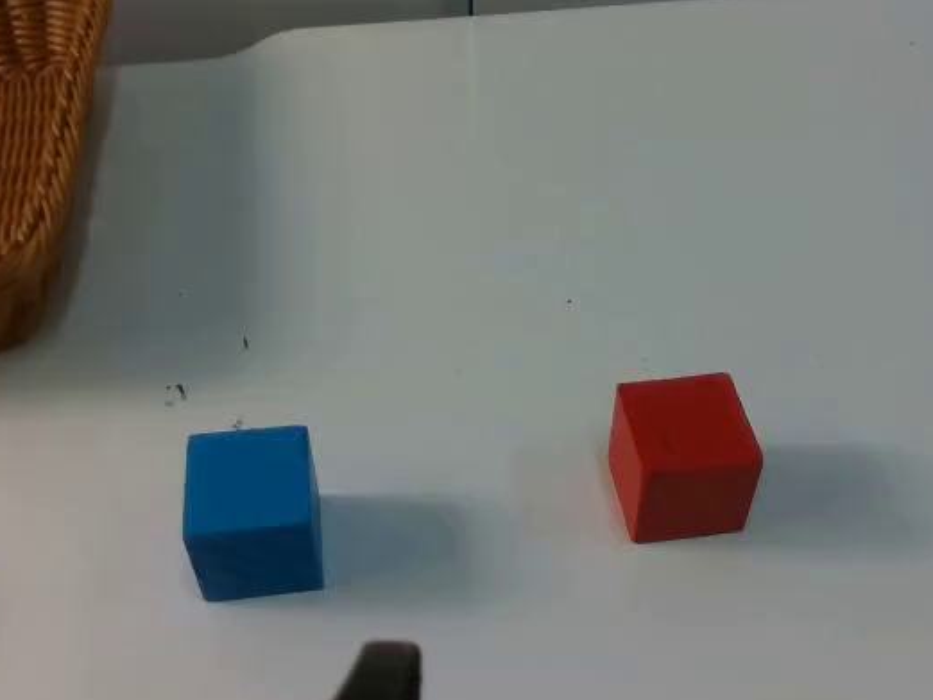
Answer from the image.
Query: Suppose you trimmed away the right half of the picture. Would most of the red cube at 684,455 remain?
Result: no
Query: If an object sitting exactly at the photo's centre swapped places with the red cube at 684,455, which way would the red cube at 684,455 move, right or left?
Result: left
